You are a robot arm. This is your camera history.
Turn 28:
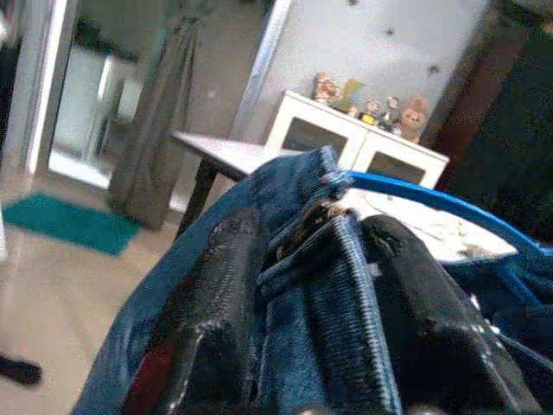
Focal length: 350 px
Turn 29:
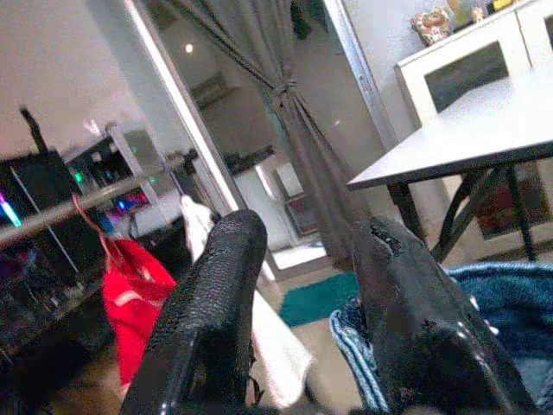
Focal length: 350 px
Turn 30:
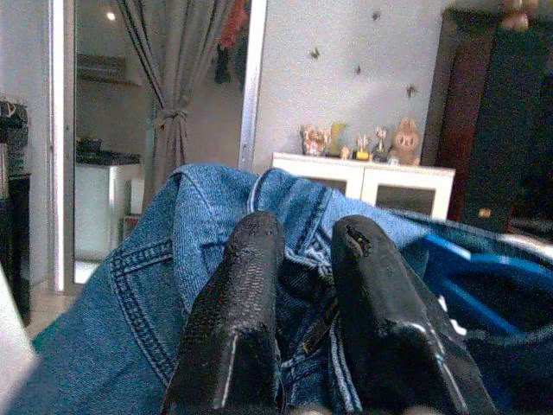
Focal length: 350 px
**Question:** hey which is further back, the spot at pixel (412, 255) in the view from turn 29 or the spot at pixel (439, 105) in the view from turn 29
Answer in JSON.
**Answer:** {"answer": "spot at pixel (439, 105) in the view from turn 29"}

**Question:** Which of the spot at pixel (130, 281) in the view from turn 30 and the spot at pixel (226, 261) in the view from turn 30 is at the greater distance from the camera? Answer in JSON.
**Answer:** {"answer": "spot at pixel (130, 281) in the view from turn 30"}

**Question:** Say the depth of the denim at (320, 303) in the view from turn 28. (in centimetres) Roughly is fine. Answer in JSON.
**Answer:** {"answer_cm": 8}

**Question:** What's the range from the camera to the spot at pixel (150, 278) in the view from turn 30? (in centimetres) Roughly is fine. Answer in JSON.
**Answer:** {"answer_cm": 12}

